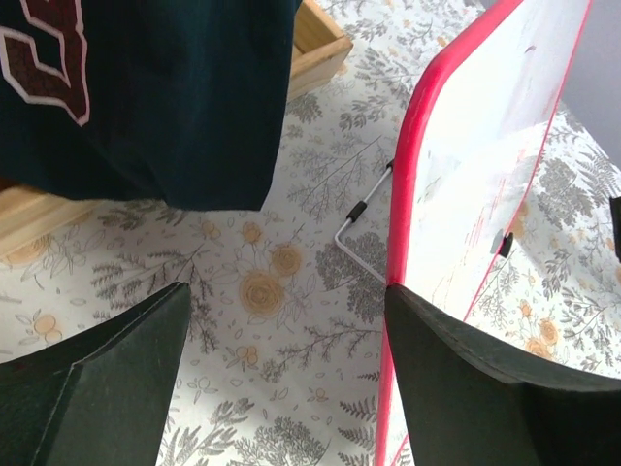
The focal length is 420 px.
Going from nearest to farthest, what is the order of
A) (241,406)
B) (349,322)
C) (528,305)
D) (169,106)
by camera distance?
(169,106) < (241,406) < (349,322) < (528,305)

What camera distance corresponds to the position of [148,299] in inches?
4.88

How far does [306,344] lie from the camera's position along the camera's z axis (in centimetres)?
34.5

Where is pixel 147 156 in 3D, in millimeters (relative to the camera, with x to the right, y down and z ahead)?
(-78, -37, 197)

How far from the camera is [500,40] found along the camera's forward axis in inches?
6.02

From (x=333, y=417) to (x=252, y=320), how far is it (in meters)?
0.100

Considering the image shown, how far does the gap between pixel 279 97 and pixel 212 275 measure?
169 millimetres

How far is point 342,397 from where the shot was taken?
0.340 metres

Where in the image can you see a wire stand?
[359, 210]

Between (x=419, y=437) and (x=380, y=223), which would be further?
(x=380, y=223)

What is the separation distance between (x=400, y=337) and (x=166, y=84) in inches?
5.29

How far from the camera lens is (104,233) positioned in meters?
0.307

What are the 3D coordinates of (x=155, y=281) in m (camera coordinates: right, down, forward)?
(-0.117, 0.036, 0.310)

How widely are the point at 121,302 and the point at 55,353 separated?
0.228 meters

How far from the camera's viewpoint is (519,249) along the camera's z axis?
532 mm

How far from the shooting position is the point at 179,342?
0.136 m

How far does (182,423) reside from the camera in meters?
0.279

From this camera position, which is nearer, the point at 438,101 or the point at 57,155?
the point at 438,101
